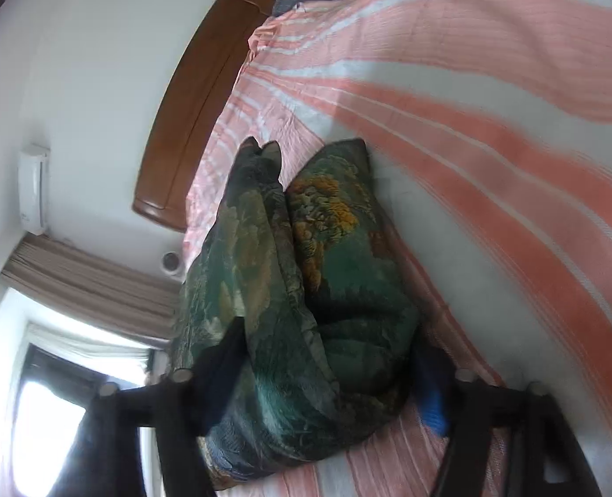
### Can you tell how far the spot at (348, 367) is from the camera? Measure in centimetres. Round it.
approximately 8 centimetres

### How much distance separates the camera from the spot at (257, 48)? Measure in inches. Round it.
approximately 46 inches

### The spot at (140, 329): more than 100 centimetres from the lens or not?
yes

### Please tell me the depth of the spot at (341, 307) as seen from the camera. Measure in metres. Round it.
approximately 0.10 metres

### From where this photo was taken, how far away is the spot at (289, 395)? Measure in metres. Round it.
approximately 0.08 metres

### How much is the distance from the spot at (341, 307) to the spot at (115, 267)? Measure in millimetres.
approximately 2757 millimetres

